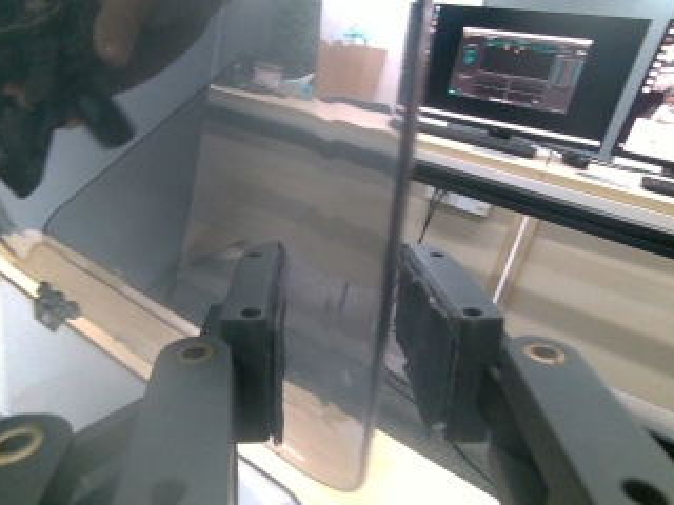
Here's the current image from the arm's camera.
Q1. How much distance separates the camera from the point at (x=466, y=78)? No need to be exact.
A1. The z-distance from the camera to the point at (x=466, y=78) is 1.51 meters.

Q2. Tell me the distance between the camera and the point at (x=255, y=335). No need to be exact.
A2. The estimated depth of the point at (x=255, y=335) from the camera is 0.07 meters.

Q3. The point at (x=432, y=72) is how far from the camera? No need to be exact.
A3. Relative to the camera, the point at (x=432, y=72) sits at a depth of 1.55 meters.

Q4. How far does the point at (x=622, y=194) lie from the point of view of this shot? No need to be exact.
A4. The distance from the camera to the point at (x=622, y=194) is 1.09 meters.

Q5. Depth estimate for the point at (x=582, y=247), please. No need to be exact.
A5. From the lens, the point at (x=582, y=247) is about 1.18 meters away.

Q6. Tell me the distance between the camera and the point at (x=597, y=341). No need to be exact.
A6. As far as I can tell, the point at (x=597, y=341) is 1.22 meters from the camera.

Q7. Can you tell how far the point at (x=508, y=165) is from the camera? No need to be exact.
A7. The point at (x=508, y=165) lies at roughly 1.18 meters from the camera.

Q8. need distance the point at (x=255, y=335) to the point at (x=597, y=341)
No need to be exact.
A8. The point at (x=255, y=335) and the point at (x=597, y=341) are 1.35 meters apart.

